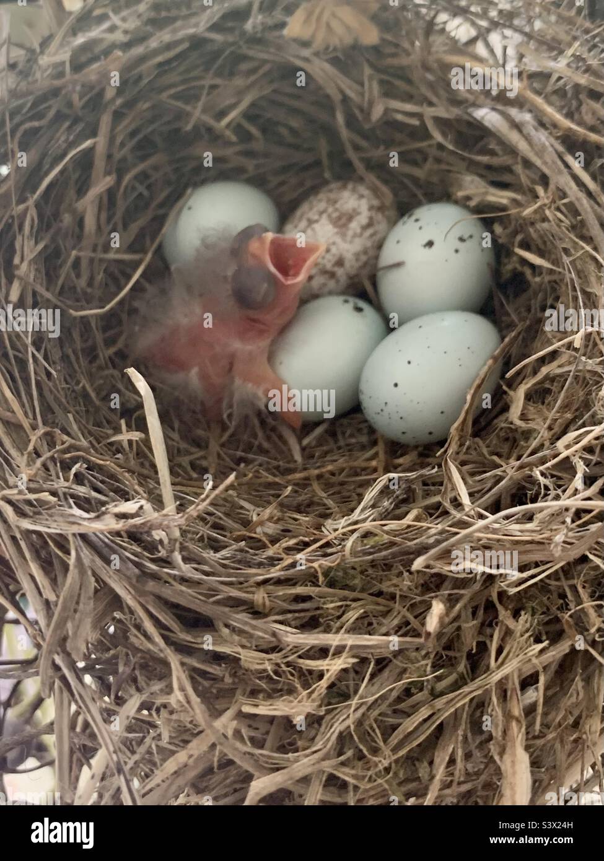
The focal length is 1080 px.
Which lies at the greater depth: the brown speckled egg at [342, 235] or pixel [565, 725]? the brown speckled egg at [342, 235]
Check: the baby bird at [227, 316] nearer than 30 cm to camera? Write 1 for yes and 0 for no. 1
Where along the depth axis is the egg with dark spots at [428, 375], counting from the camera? 12.5 cm
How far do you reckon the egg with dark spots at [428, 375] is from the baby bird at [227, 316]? 2.7 cm
